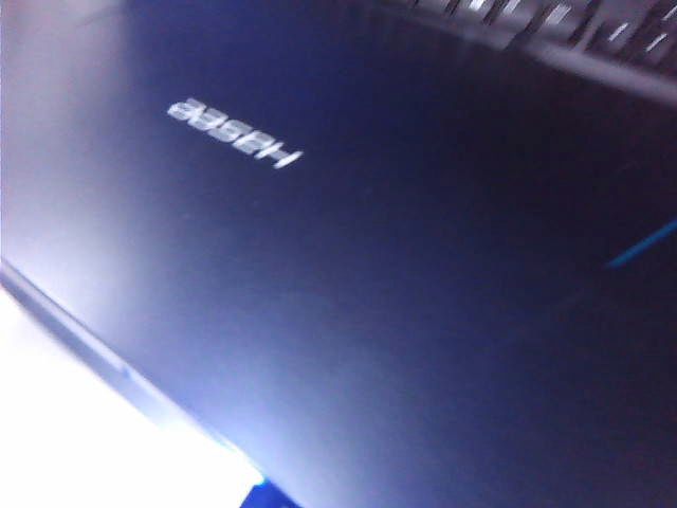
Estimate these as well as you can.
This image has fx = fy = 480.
Between the spot at pixel column 543, row 18 and the spot at pixel column 38, row 476, the object deeper in the scene is the spot at pixel column 543, row 18.
The estimated depth of the spot at pixel column 636, row 96 from the camera is two hundred nineteen millimetres.
The Euclidean distance from the spot at pixel column 43, row 486 to the spot at pixel column 636, row 96 measures two hundred ninety-five millimetres.
The scene depth at the spot at pixel column 589, row 40 is two hundred forty-seven millimetres.
